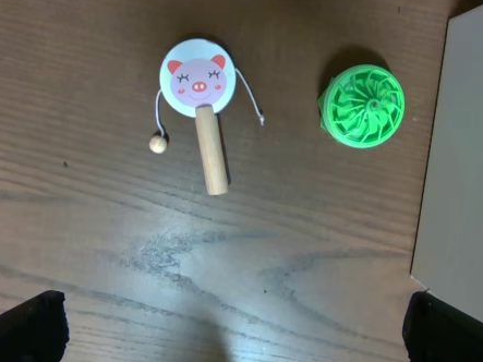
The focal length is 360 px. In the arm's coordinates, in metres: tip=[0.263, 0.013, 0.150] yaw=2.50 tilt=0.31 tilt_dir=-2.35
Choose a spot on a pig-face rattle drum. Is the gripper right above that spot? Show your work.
Pig-face rattle drum: at (197, 82)
Going straight down, the gripper lands at: (219, 198)
Error right in the picture: about -0.015 m
Error up in the picture: about 0.080 m
Picture right, in the arm's axes = (cos(yaw), sin(yaw)) = (cos(2.50), sin(2.50)) = (-0.801, 0.598)
Picture up, in the arm's axes = (-sin(yaw), cos(yaw)) = (-0.598, -0.801)
Move = error right * picture right + error up * picture up = -0.015 * (-0.801, 0.598) + 0.080 * (-0.598, -0.801) = (-0.036, -0.073) m
Target = tip + move = (0.263, 0.013) + (-0.036, -0.073) = (0.227, -0.060) m
Distance to move = sqrt((-0.036)^2 + (-0.073)^2) = 0.081 m
Lined up (within 0.02 m)? 0.081 >= 0.02, so no
